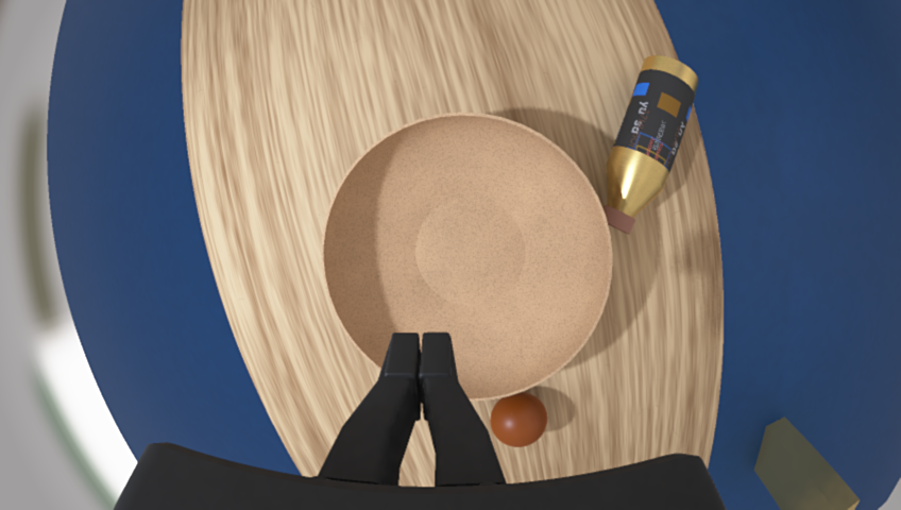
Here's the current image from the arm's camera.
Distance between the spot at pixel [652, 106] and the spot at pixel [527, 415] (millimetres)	283
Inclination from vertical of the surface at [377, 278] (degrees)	55
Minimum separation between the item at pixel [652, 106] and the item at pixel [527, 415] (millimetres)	173
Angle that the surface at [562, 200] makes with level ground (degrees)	43
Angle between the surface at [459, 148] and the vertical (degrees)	48
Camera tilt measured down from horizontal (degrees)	76
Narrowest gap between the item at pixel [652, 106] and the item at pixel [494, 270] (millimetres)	13
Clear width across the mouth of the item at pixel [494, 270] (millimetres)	219
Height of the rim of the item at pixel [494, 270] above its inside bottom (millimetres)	67
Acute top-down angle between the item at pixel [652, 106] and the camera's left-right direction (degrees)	67
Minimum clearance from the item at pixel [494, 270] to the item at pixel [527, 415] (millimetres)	35
